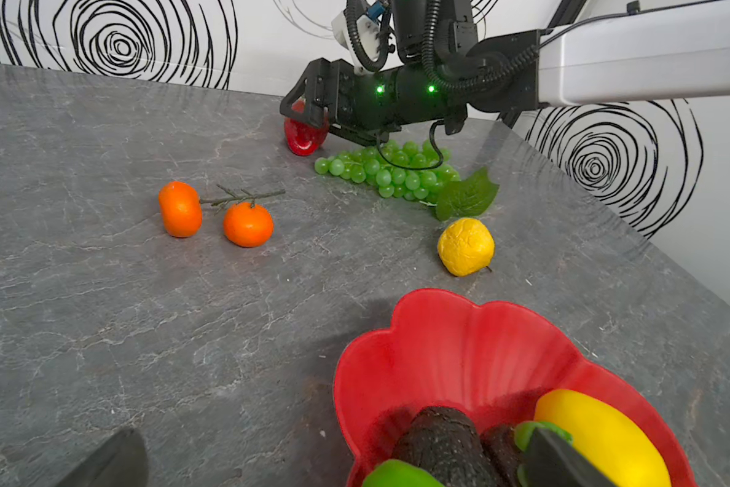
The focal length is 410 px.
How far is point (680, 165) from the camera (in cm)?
66.8
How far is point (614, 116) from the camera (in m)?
0.751
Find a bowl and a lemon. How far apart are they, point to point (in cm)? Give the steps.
Bowl: at (461, 355), depth: about 31.8 cm
Lemon: at (466, 242), depth: about 40.6 cm
Gap across the image: about 8.1 cm
Depth gap = 40.6 - 31.8 = 8.8 cm
Distance = sqrt(gap across the image^2 + depth gap^2) = sqrt(8.1^2 + 8.8^2) = 12.0 cm
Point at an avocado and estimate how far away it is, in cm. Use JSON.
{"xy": [437, 444], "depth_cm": 21.8}
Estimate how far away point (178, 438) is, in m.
0.236
